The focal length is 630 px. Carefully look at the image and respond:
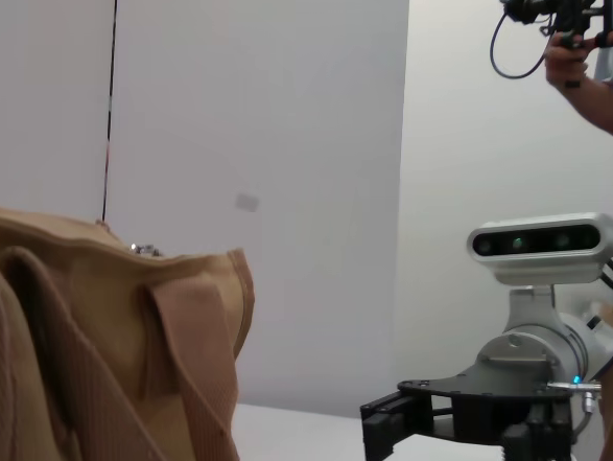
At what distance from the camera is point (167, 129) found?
93.0 cm

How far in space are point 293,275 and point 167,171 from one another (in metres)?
0.241

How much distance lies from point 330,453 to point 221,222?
0.366 m

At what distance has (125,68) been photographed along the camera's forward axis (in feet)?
3.075

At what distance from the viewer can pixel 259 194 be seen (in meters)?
0.914

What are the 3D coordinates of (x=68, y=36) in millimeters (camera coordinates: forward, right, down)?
(817, -306, -250)

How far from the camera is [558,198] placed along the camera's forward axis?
5.883 ft

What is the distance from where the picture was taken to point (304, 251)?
35.73 inches

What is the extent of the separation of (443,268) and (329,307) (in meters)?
0.991

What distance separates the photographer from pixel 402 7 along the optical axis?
88.6cm

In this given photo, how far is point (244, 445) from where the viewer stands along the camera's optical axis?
2.394 feet

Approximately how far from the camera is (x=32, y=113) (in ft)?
2.446

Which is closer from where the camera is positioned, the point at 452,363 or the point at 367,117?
the point at 367,117

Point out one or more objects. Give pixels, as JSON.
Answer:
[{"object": "bag", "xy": [88, 354]}]

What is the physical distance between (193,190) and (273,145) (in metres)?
0.134

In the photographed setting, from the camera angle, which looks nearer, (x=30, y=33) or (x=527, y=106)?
(x=30, y=33)

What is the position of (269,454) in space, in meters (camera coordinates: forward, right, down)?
(0.712, -0.041, 0.250)

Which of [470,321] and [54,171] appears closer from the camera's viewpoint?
[54,171]
